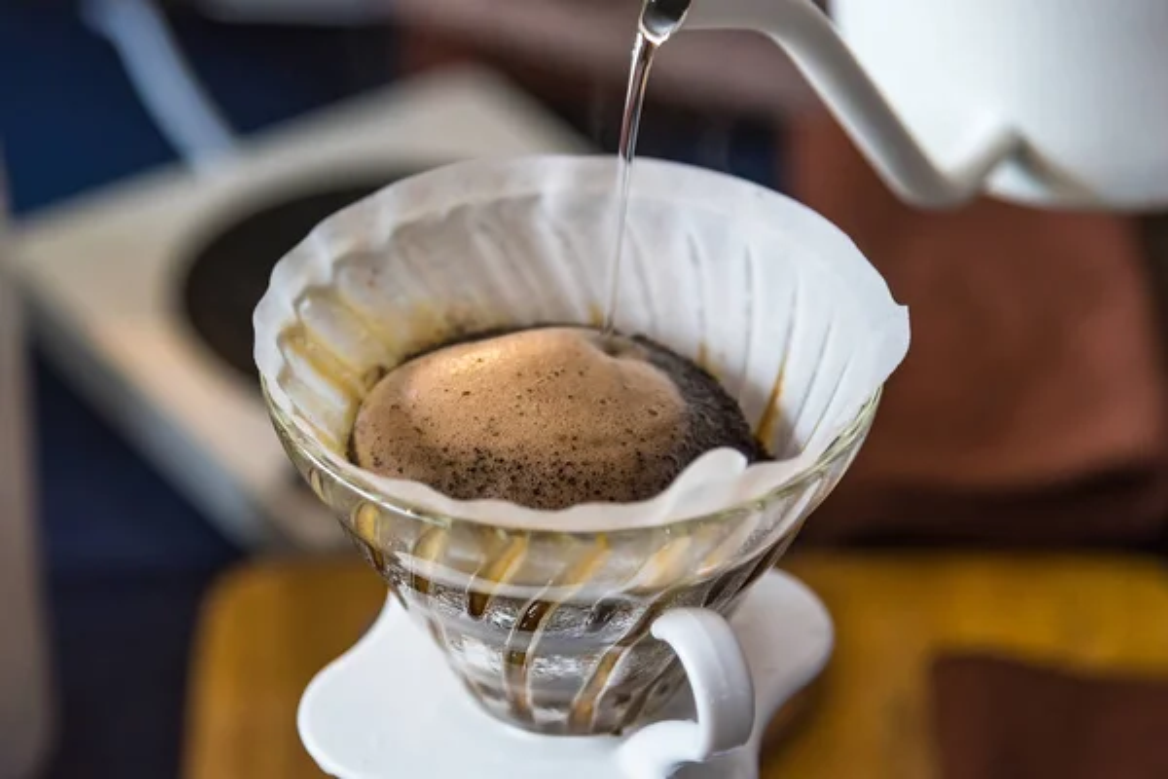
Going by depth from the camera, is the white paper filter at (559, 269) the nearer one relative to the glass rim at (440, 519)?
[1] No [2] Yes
1
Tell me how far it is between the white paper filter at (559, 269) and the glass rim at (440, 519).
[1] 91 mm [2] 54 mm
1
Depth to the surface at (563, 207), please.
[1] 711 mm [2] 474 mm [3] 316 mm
2
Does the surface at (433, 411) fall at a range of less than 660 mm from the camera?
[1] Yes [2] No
1
